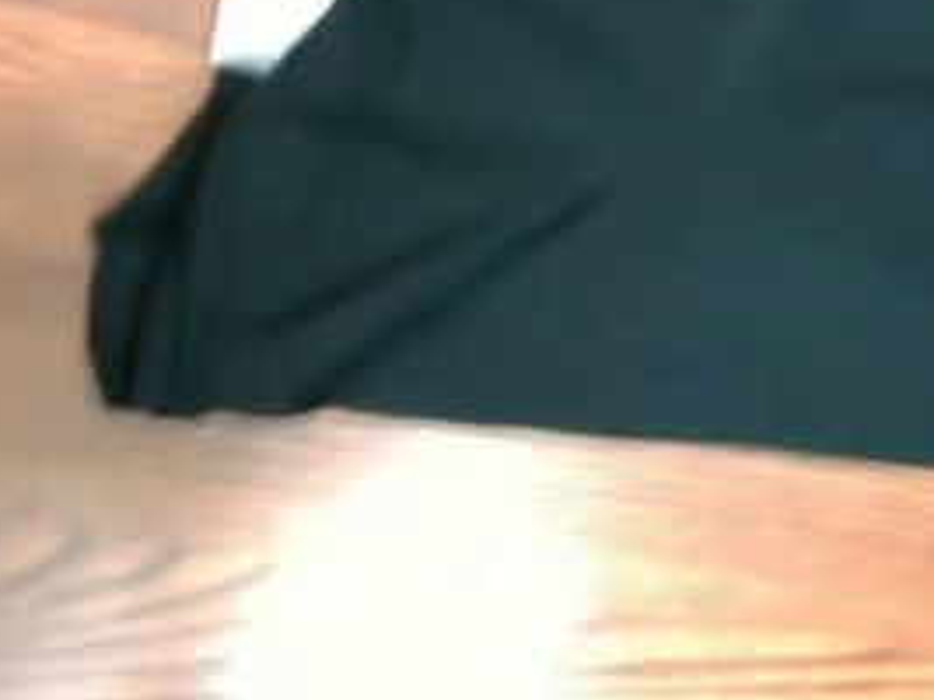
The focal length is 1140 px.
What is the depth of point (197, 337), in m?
0.347
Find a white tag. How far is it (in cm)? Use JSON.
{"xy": [274, 8], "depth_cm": 33.6}
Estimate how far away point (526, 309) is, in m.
0.366
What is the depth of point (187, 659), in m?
0.386
